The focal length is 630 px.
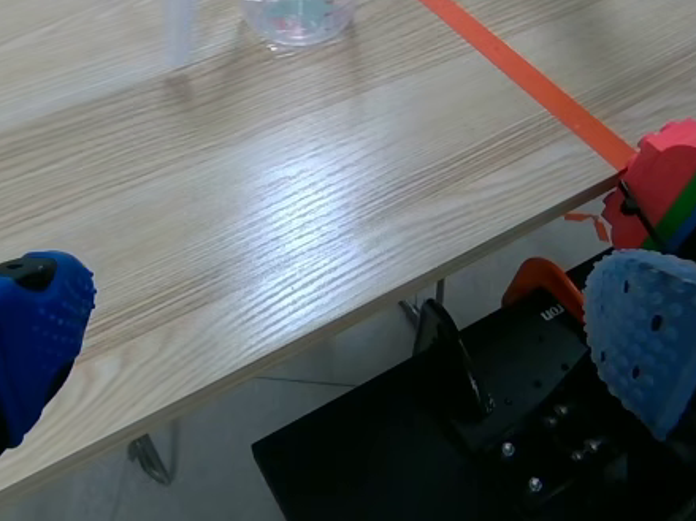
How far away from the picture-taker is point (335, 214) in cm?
32.7

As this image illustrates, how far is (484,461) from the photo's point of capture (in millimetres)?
475

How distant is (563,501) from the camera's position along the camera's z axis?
45.1cm

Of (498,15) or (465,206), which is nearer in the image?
(465,206)

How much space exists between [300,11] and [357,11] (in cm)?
6.4

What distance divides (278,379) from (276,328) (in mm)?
745

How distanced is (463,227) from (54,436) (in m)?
0.218

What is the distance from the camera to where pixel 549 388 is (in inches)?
20.21

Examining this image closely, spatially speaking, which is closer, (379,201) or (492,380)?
(379,201)

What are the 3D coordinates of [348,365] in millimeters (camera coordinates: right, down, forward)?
(-2, 172, 1035)

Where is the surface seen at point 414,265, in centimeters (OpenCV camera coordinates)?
(3.2, 0.2, 31.3)

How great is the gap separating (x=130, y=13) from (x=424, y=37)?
200 millimetres

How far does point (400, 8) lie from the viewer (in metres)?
0.430

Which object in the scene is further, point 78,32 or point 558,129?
point 78,32

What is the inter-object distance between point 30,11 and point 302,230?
26.5 centimetres

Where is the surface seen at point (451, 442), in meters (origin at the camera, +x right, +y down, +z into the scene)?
(0.078, 0.140, 0.488)

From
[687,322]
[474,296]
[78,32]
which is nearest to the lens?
[687,322]

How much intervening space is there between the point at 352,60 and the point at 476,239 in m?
0.151

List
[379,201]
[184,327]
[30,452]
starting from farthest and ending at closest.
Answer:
[379,201] > [184,327] > [30,452]

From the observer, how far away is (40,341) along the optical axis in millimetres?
90

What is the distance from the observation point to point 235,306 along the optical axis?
29.4 cm

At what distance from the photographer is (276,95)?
376 millimetres

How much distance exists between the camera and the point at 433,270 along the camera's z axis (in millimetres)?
314
